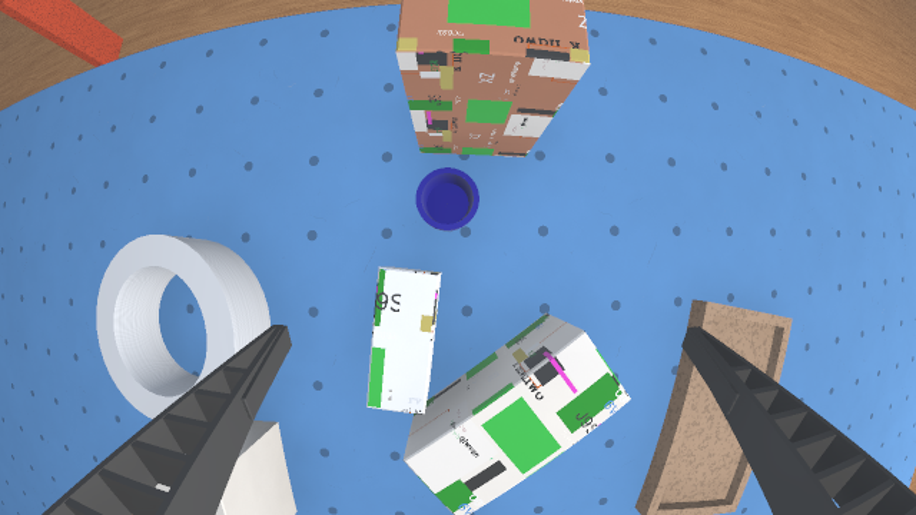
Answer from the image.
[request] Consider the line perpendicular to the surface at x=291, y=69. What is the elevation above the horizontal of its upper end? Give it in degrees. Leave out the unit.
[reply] 90
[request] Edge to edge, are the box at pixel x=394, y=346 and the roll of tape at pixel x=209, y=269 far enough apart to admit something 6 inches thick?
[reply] no
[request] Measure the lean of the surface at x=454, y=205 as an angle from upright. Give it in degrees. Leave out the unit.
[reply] 90
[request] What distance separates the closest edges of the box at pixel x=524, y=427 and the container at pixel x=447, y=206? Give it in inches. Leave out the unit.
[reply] 3
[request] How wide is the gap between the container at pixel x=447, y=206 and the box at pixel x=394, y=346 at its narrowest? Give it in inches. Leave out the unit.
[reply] 1
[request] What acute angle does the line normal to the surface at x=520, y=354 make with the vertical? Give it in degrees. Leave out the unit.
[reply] 90
